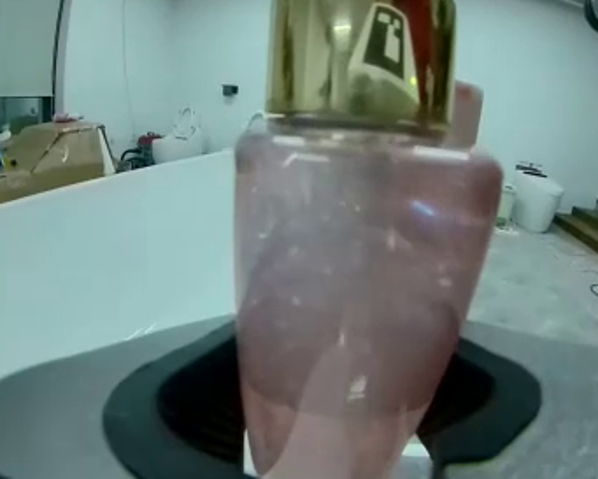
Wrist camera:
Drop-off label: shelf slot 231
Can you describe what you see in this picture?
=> A pinkish, see-through bottle with a shiny gold top fills the middle of the view, close to a dark gripper, in a room with pale walls and a cardboard box off to the left.
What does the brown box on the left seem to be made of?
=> Cardboard
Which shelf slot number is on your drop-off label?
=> The label says shelf slot 231.
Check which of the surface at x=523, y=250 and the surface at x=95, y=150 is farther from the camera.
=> the surface at x=523, y=250
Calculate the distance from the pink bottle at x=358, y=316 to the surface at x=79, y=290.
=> 2.4 feet
